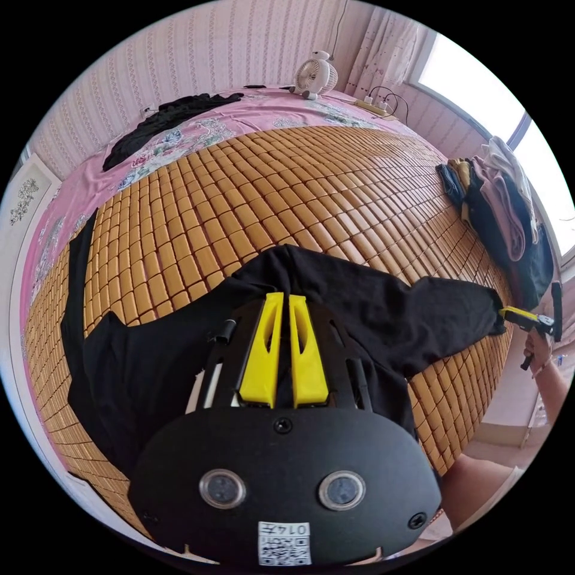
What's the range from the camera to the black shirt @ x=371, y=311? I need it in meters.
About 0.198 m.
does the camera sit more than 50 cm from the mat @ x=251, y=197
no
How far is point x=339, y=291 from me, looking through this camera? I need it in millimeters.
About 202 mm.
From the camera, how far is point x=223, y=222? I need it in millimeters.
Approximately 224 mm.
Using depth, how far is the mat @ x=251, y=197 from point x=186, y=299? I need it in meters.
It's about 0.182 m.
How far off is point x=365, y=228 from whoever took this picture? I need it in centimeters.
Close to 24.5 cm.
